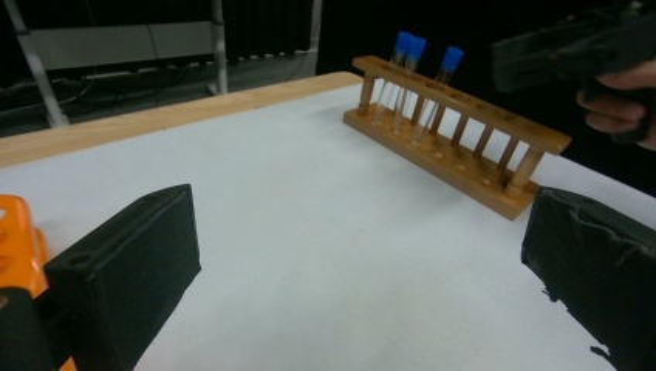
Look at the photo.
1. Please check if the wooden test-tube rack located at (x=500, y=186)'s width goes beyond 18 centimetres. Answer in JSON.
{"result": false}
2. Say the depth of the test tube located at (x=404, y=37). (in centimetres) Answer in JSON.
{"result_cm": 35.4}
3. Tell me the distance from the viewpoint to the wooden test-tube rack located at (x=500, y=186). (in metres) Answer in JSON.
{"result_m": 0.351}
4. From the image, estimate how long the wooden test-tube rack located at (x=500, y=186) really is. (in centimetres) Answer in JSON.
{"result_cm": 21.4}
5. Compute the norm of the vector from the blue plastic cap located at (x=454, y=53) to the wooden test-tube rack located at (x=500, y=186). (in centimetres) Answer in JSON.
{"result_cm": 14.5}
